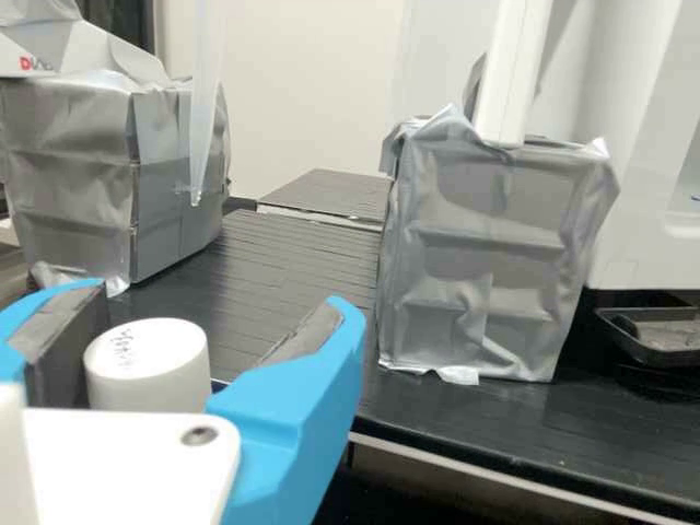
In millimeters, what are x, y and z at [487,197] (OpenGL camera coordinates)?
(57, 28, -204)

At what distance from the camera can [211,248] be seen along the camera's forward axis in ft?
1.18

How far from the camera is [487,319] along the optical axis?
22.3 cm

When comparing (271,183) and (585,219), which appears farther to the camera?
(271,183)

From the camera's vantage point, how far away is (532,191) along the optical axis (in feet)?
0.66

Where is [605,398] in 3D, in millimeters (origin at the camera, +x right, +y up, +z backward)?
(117, -64, -225)

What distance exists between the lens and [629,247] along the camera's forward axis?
0.790 ft

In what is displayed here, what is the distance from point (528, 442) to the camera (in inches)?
7.55

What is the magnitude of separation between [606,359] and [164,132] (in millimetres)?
272

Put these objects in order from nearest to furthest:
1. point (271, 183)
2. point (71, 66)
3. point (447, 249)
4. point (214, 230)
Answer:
point (447, 249) → point (71, 66) → point (214, 230) → point (271, 183)

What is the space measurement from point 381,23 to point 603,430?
1.03 metres

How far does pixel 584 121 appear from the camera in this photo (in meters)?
0.25

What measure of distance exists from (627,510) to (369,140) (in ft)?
3.39

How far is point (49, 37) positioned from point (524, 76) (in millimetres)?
255

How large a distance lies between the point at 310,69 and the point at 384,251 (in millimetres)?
981

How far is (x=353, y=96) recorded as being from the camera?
3.635ft

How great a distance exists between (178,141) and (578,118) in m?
0.23

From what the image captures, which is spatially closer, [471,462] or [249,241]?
[471,462]

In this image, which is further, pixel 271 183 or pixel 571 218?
pixel 271 183

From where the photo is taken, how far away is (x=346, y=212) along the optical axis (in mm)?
496

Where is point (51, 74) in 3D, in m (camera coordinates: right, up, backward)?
(-0.168, 0.104, -0.268)

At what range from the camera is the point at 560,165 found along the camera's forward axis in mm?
197

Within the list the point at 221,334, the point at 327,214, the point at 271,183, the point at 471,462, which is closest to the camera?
the point at 471,462
